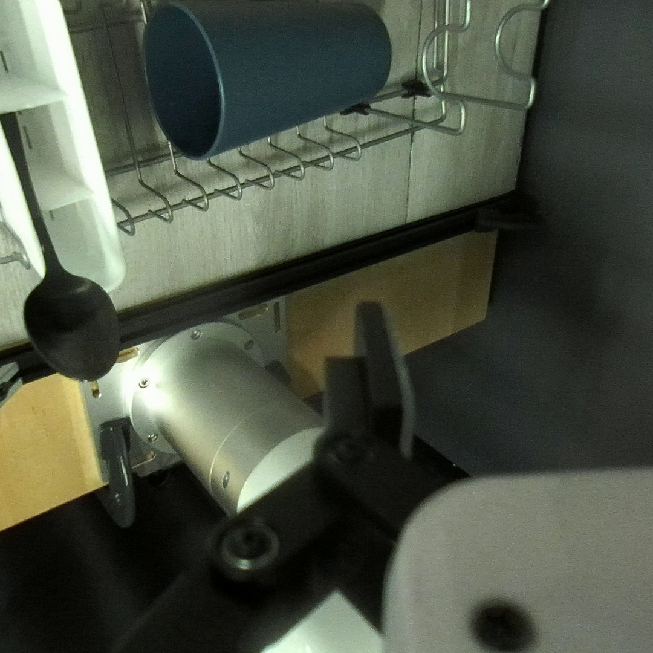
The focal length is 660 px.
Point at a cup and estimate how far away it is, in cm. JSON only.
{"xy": [260, 64], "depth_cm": 37.1}
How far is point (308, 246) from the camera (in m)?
0.57
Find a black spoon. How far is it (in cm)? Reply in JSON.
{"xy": [71, 316], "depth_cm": 30.1}
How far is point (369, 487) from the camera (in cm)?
10.1
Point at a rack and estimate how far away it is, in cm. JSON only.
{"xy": [155, 184], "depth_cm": 46.3}
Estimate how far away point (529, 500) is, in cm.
8.1
